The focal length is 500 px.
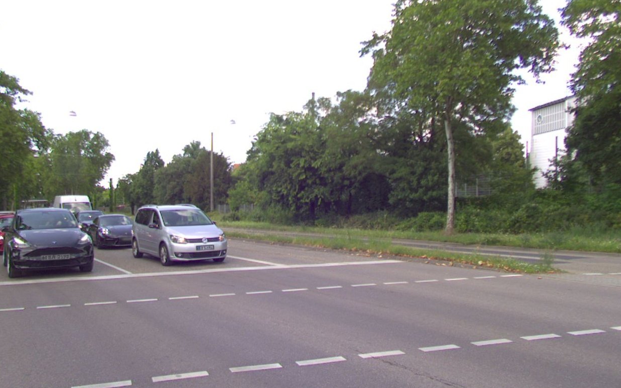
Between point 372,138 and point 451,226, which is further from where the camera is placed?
point 372,138

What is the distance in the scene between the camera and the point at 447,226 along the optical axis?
26.7m

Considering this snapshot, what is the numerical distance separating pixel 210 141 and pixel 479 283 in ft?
192

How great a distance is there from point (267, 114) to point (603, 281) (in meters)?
29.8

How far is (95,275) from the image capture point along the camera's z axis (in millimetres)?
11518

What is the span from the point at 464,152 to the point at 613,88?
28.4ft

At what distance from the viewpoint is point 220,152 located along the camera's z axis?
7145 centimetres

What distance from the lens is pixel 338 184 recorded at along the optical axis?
35987 millimetres

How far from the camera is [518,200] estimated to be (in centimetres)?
3061

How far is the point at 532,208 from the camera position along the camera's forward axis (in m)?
27.5

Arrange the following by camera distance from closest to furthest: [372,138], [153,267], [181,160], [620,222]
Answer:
[153,267] < [620,222] < [372,138] < [181,160]

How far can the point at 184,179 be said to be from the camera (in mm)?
72398

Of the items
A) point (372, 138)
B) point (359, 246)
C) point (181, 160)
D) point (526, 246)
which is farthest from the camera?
point (181, 160)

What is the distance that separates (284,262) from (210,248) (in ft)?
7.01

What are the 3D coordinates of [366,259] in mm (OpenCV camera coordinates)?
(1544, 1802, 14400)

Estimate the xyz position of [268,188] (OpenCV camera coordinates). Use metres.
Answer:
(-3.28, -0.39, 38.23)

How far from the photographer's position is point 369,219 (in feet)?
109

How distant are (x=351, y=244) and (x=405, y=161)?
1539cm

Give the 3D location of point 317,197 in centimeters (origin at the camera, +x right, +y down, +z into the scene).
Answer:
(41, 27, 3659)

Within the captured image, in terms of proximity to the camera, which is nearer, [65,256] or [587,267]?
[65,256]

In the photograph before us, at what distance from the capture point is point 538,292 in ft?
29.8

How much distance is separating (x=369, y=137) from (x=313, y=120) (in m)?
5.03

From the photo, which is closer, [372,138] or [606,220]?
[606,220]
